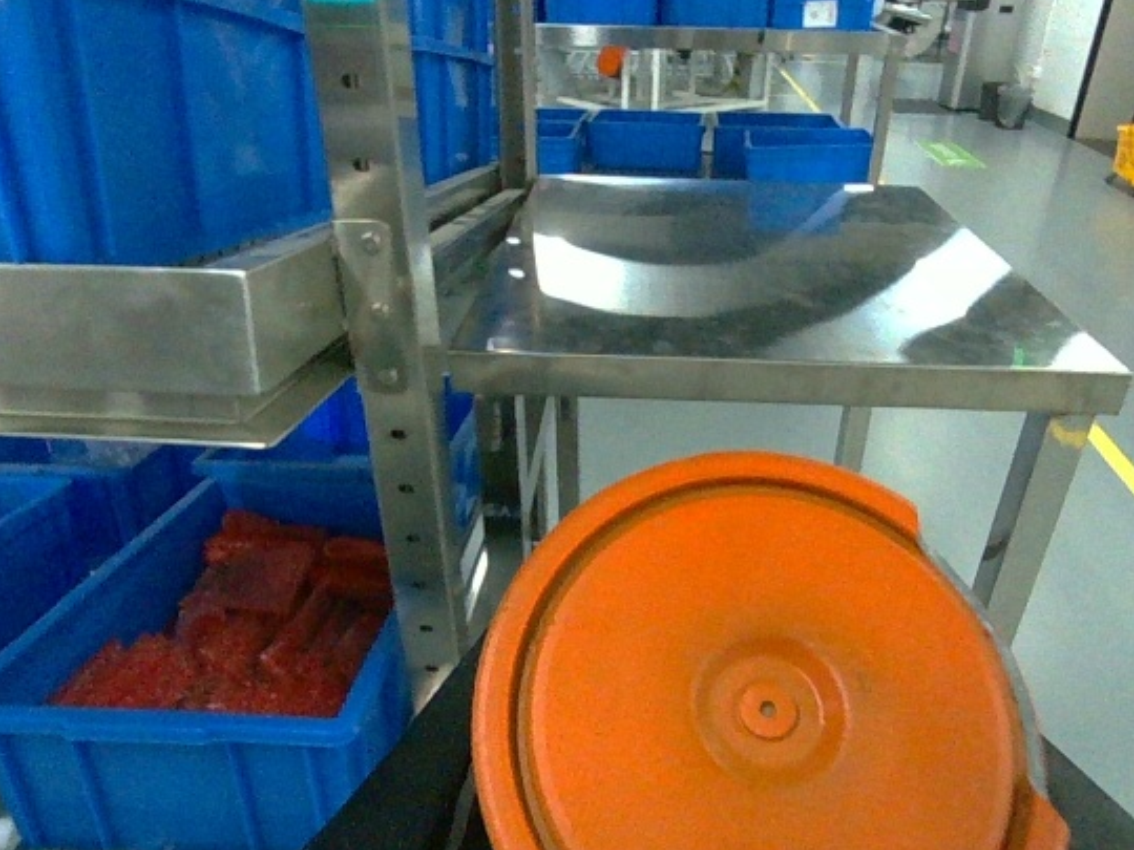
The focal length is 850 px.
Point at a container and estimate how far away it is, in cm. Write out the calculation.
Pixel: (736, 678)
Opposite edges: (475, 692), (1025, 695)
Size in pixels = sqrt((1025 - 475)**2 + (695 - 692)**2) = 550 px
True size ~ 4.4 cm
Depth = focal length * true size / size in pixels = 850 * 4.4 / 550 = 6.8 cm
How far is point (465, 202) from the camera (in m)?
0.943
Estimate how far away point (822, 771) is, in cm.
6.5
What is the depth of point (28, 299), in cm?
43.5
